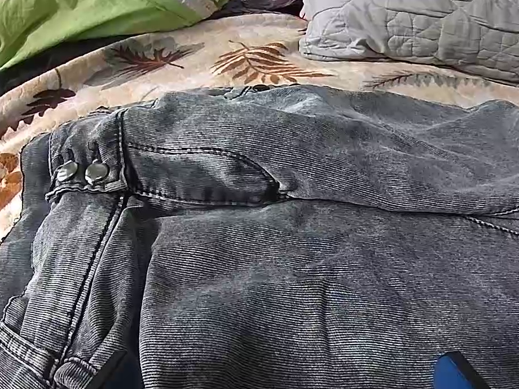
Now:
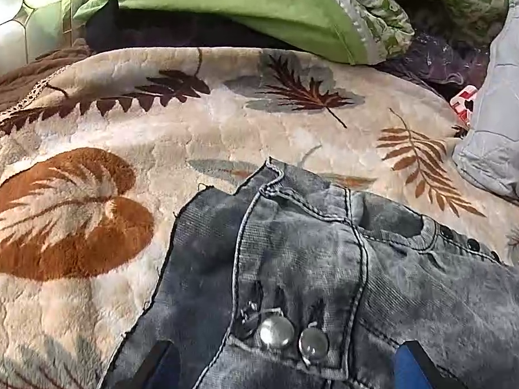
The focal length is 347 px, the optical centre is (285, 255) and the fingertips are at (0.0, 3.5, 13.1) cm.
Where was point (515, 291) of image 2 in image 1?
[355, 103]
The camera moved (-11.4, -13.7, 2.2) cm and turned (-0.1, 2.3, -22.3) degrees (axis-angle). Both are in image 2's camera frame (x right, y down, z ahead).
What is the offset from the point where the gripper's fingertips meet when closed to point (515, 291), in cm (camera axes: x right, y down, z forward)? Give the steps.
In image 1: (355, 103)
Lens distortion: too large to triangulate
Estimated depth ≈ 25.9 cm
Right of the camera ≈ 20.6 cm
Down from the camera ≈ 3.3 cm
Offset = (right, down, depth) - fingertips = (20.6, 3.3, 25.9) - (0.0, 3.5, 13.1) = (20.6, -0.2, 12.8) cm
Would the fingertips close on that exact spot? no
